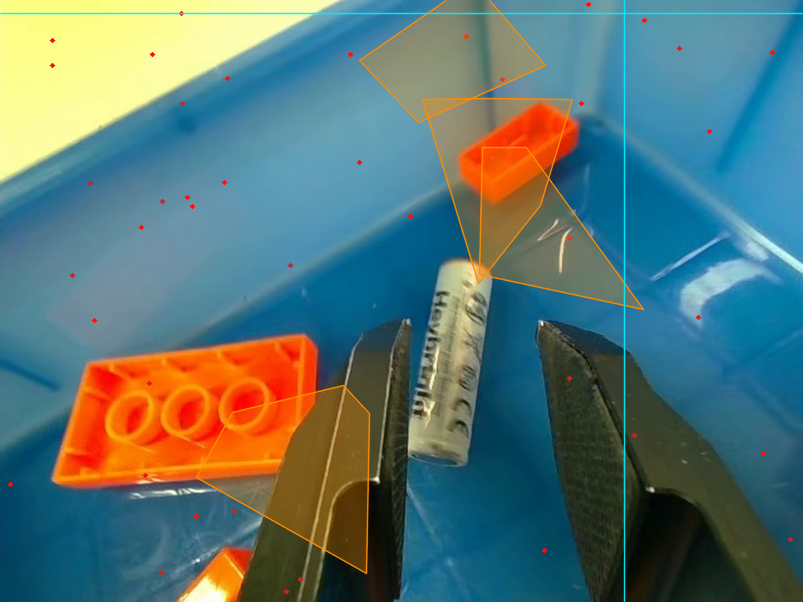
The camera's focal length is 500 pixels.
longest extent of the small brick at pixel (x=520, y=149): 1.4 inches
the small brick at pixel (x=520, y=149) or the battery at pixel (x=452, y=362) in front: the battery
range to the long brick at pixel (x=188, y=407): 5.0 inches
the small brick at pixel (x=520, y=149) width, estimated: 0.7 inches
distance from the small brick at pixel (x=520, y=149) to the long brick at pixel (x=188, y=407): 4.8 inches
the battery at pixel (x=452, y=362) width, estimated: 0.6 inches
